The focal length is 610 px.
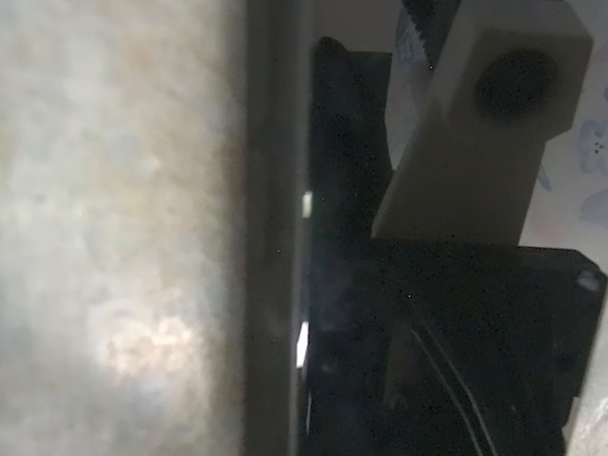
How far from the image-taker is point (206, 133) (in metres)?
0.07

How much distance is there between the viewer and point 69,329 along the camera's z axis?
6.1 cm

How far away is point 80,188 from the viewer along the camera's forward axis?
5.8 cm

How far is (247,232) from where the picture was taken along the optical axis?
0.07 metres

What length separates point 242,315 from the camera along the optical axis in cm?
7.5

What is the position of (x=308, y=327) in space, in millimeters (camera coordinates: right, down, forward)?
(1, 12, 75)

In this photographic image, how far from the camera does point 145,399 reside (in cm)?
6.9

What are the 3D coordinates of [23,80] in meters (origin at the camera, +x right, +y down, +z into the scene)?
(-0.023, -0.011, 0.053)

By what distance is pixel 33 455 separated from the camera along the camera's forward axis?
62 mm

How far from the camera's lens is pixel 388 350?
8.5 cm
